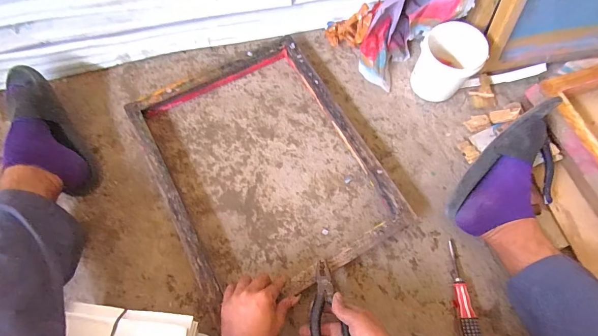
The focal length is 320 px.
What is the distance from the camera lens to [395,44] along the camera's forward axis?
2.431 feet

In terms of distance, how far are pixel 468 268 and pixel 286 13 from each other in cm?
66.8

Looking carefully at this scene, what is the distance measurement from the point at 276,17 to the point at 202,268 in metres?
0.573

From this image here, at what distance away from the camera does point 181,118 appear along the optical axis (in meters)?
0.696

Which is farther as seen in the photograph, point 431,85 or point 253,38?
point 253,38

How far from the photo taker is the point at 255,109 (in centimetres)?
71.0

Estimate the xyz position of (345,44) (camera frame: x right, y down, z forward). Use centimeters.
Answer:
(10.8, -29.0, 75.6)

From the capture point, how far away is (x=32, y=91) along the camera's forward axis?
23.81 inches

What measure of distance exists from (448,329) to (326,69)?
57.4 centimetres

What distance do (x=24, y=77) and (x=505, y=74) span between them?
994mm

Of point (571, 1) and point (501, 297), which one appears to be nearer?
point (501, 297)

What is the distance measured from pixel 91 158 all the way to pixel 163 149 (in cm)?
13.7

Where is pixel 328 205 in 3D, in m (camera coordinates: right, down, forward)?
(0.059, 0.076, 0.644)

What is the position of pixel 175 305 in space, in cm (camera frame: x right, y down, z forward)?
(-21.6, 24.1, 56.4)

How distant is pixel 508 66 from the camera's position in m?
0.730

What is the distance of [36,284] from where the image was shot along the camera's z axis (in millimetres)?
421

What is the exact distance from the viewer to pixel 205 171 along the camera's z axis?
657 millimetres

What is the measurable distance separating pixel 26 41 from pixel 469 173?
896 mm

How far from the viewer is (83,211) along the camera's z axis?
0.611 m

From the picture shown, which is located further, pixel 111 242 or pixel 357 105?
pixel 357 105

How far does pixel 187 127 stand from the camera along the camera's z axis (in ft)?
2.259
